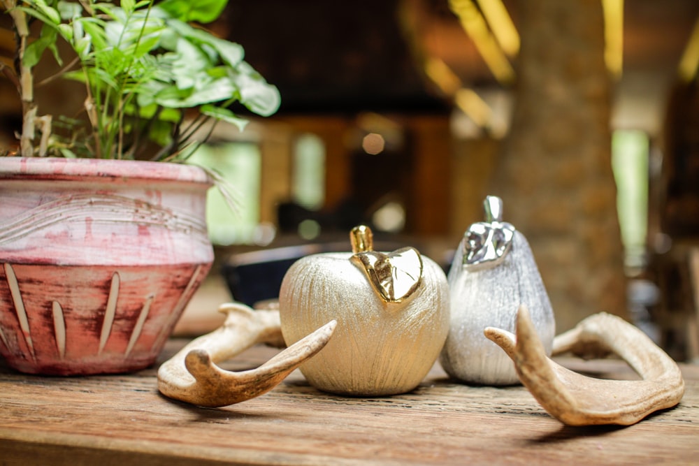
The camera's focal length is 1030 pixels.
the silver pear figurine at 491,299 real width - 6.7cm
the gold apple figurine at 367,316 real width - 10.4cm
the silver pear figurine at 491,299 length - 12.1cm
